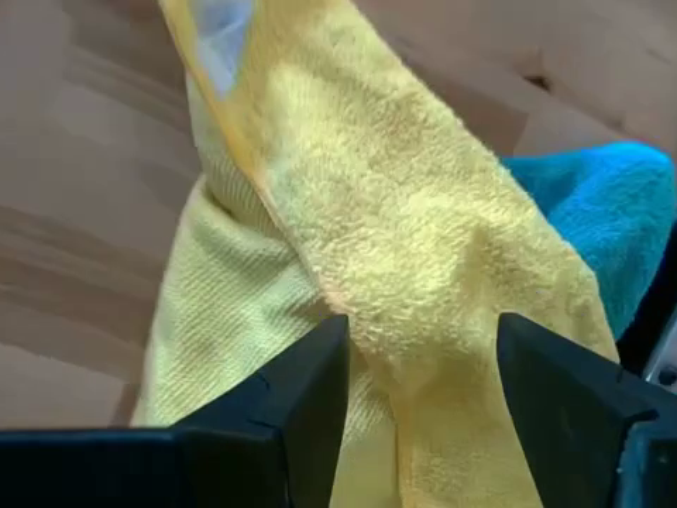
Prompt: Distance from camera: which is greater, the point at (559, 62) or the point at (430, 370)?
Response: The point at (559, 62) sits farther back.

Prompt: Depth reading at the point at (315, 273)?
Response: Maybe 5.7 inches.

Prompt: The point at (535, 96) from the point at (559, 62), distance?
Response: About 0.7 inches, straight-line.

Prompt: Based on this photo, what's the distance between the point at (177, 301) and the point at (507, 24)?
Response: Close to 6.5 inches.

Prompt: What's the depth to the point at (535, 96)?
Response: 7.2 inches from the camera.

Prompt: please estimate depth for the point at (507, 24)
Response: Maybe 7.0 inches.

